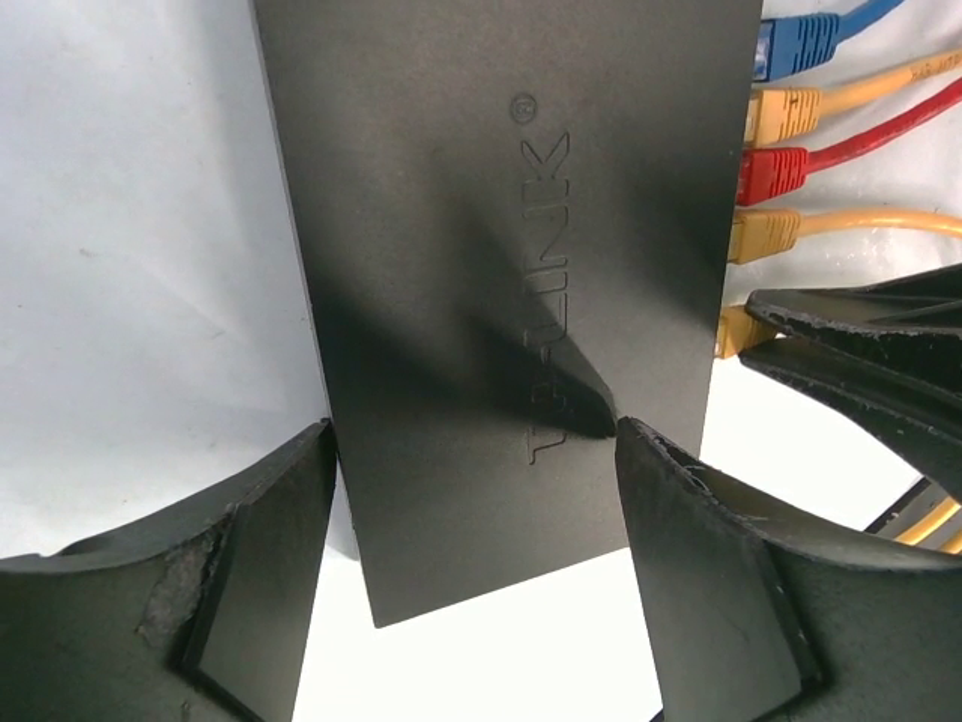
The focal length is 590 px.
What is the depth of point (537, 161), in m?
0.116
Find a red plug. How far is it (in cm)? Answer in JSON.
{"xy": [773, 172], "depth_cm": 15.3}
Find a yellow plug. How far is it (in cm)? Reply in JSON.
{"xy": [740, 331], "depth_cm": 16.6}
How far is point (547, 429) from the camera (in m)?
0.147
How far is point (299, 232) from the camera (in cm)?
10.6
